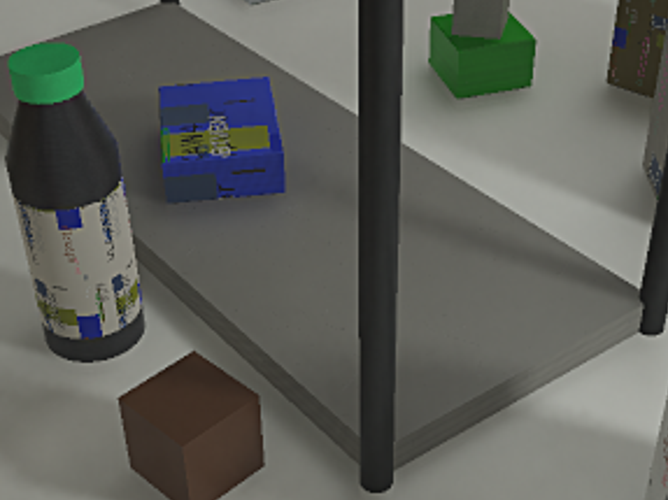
Query: From where this photo was taken, how far away is the box near (219, 140)? In mm, please.
Result: The camera is separated from the box near (219, 140) by 645 mm.
Query: Give me the range from the camera to the cube near (194, 431). In mm, please.
Result: From the look of it, the cube near (194, 431) is 465 mm from the camera.
Query: What is the depth value of the block near (482, 5)? In mm, please.
Result: From where the picture was taken, the block near (482, 5) is about 746 mm away.
Query: Can you tell me whether the spot at pixel (343, 163) or the spot at pixel (80, 219) is closer to the camera?
Result: Between the spot at pixel (343, 163) and the spot at pixel (80, 219), the one that comes first in depth is the spot at pixel (80, 219).
Query: Which is closer to the camera if you compare the spot at pixel (178, 496) and the spot at pixel (168, 270)?
Result: Between the spot at pixel (178, 496) and the spot at pixel (168, 270), the one more in the foreground is the spot at pixel (178, 496).
